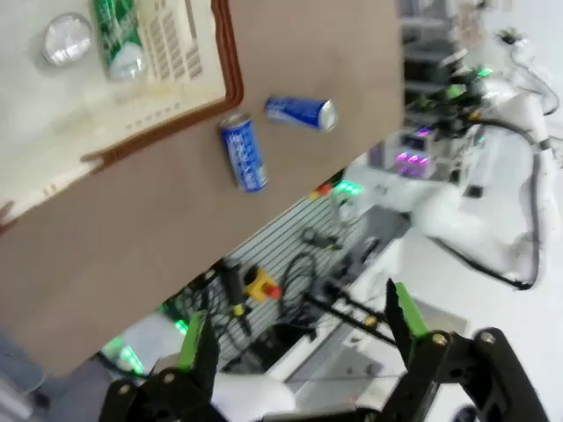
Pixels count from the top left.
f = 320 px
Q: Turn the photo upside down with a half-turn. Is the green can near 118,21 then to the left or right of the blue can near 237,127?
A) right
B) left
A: A
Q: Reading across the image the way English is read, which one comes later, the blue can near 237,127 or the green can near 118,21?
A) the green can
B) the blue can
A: B
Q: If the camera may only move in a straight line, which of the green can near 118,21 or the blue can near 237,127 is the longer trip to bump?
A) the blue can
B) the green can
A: A
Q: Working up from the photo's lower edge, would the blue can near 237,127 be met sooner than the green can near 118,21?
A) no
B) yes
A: B
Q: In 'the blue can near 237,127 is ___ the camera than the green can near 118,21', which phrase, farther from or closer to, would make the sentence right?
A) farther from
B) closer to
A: A
